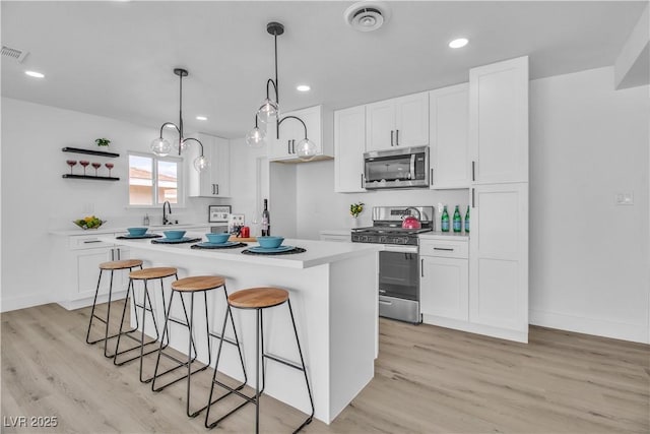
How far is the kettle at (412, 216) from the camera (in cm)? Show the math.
Edge pixels: (412, 206), (412, 229)
Real size ≈ 27.3 cm
Size in pixels = 229 - 206 = 23 px
Focal length ≈ 320 px
Depth = focal length · real size / size in pixels = 320 · 27.3 / 23 = 379.8 cm
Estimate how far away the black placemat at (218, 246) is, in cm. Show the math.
Edge pixels: (190, 246), (247, 244)
Real size ≈ 38.1 cm
Size in pixels = √((247 - 190)² + (246 - 244)²) = 57 px
Depth = focal length · real size / size in pixels = 320 · 38.1 / 57 = 213.9 cm
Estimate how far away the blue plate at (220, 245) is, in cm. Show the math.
Edge pixels: (196, 244), (239, 244)
Real size ≈ 30.1 cm
Size in pixels = 239 - 196 = 43 px
Depth = focal length · real size / size in pixels = 320 · 30.1 / 43 = 224.0 cm
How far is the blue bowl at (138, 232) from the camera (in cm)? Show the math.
Edge pixels: (127, 230), (148, 230)
Real size ≈ 18.7 cm
Size in pixels = 148 - 127 = 21 px
Depth = focal length · real size / size in pixels = 320 · 18.7 / 21 = 285.0 cm
